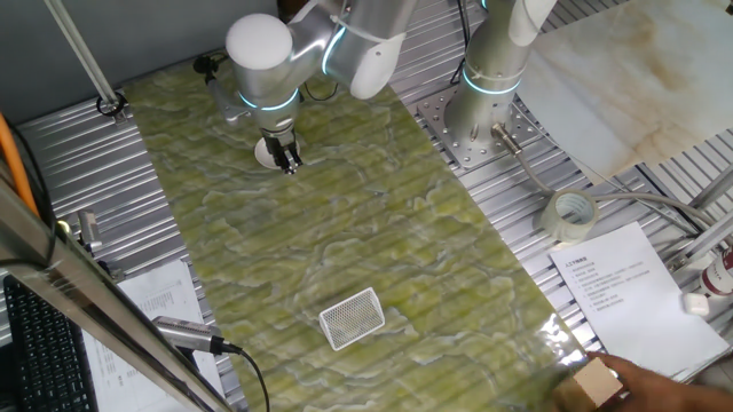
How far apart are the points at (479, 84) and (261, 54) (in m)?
0.53
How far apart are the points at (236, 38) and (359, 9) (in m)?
0.18
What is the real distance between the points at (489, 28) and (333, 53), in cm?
35.5
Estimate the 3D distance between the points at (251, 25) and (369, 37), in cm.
16.8
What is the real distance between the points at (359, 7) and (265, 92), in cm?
19.5
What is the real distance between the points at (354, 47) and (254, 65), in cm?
15.0
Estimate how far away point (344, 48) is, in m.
0.80
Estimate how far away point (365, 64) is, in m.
0.79
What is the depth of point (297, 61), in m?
0.80
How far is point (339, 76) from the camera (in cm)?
82.6
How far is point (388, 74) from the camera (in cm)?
84.3
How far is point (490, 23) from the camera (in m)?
0.99
